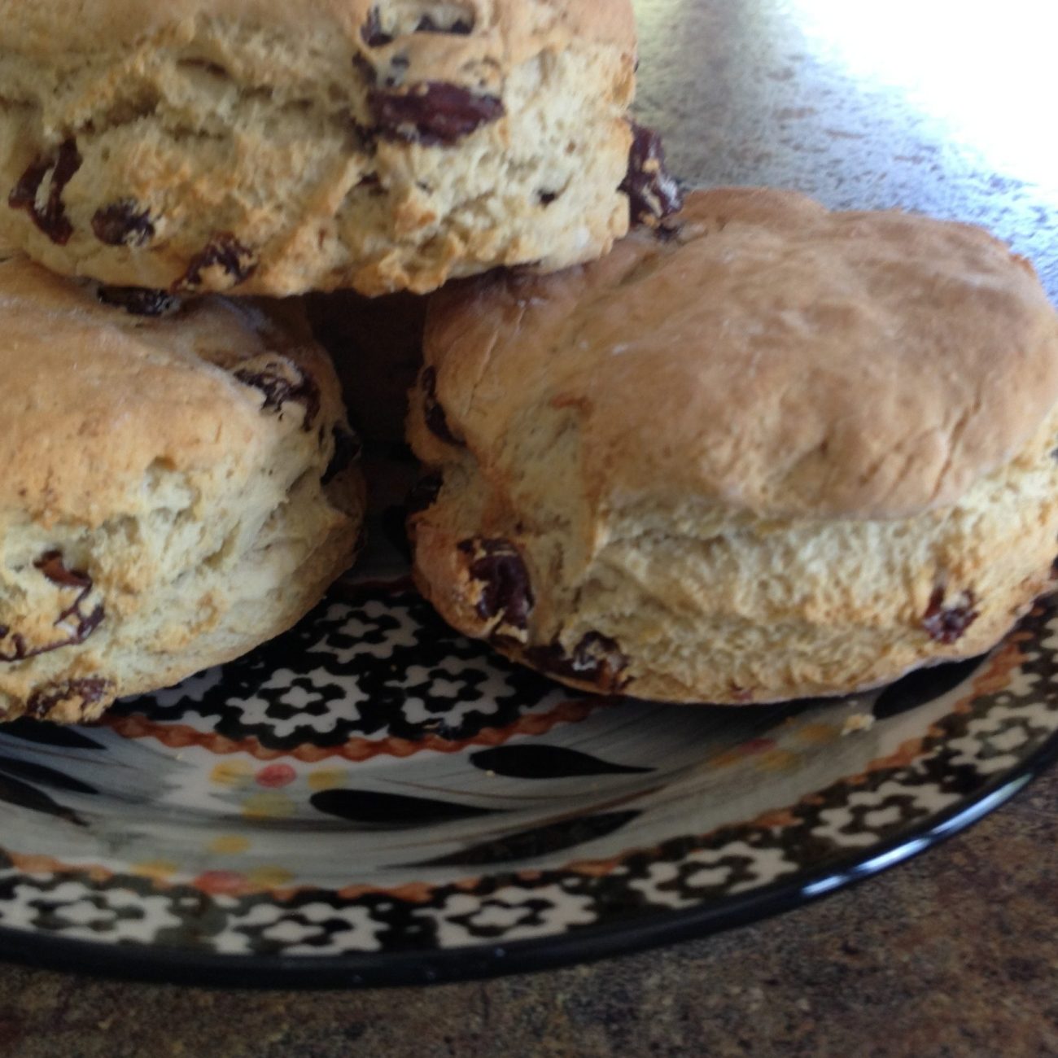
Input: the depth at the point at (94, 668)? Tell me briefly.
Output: Around 18.8 centimeters.
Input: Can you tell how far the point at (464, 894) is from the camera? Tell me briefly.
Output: Depth: 16.6 centimeters.
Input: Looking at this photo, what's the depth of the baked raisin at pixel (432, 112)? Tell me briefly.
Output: 18.2 centimeters from the camera.
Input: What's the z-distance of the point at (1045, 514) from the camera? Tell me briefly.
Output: Close to 18.9 centimeters.
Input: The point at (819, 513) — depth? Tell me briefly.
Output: Roughly 17.4 centimeters from the viewpoint.
